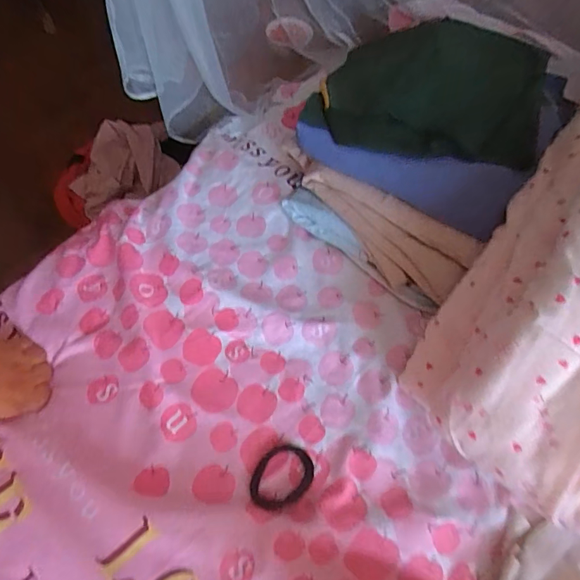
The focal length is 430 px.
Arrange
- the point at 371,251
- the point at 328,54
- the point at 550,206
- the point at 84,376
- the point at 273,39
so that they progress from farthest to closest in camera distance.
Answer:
1. the point at 273,39
2. the point at 328,54
3. the point at 371,251
4. the point at 84,376
5. the point at 550,206

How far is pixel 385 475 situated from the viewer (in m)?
0.428

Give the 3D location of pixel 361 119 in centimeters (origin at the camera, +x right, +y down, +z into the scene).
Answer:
(8.1, -19.5, 49.6)

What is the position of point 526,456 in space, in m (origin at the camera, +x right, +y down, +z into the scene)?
(0.182, 0.128, 0.334)

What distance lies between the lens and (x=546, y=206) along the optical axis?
427 mm

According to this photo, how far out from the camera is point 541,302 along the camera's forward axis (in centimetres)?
33.6

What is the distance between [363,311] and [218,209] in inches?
9.54

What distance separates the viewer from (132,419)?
1.468ft

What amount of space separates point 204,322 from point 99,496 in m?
0.202

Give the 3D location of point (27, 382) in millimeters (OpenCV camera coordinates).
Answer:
(-274, 97, 453)

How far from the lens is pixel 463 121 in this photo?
0.504m

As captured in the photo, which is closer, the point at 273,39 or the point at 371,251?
the point at 371,251

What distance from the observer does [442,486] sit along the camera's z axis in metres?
0.419

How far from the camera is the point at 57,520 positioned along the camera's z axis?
40.5cm

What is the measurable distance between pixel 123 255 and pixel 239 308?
0.161 metres

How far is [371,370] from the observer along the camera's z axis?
48.2 cm

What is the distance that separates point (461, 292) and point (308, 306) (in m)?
0.172

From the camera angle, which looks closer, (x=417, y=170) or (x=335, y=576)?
(x=335, y=576)

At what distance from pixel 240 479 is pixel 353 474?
4.41 inches

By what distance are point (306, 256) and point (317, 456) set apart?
24.3cm

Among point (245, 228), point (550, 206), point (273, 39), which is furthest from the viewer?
point (273, 39)

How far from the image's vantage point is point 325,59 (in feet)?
2.522

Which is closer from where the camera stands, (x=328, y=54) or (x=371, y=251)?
(x=371, y=251)
